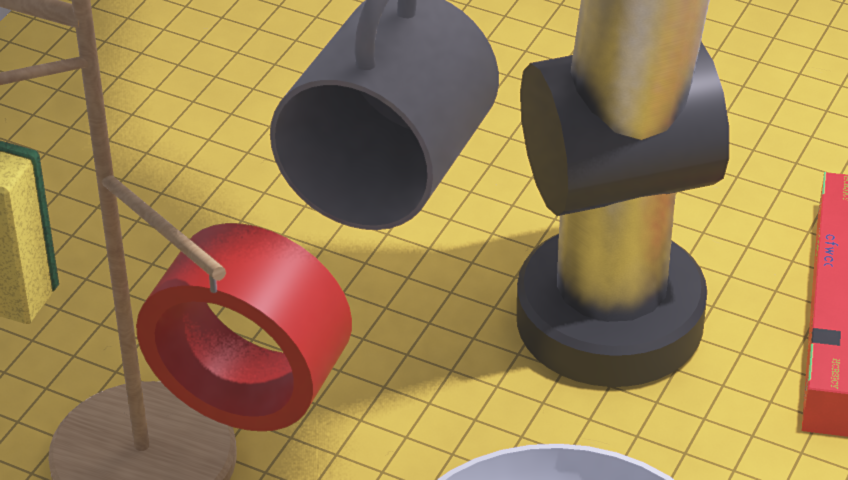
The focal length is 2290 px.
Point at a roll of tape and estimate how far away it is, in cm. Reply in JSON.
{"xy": [225, 359], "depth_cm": 117.7}
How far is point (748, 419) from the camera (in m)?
1.36
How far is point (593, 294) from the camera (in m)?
1.36
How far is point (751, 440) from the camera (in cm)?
134.4
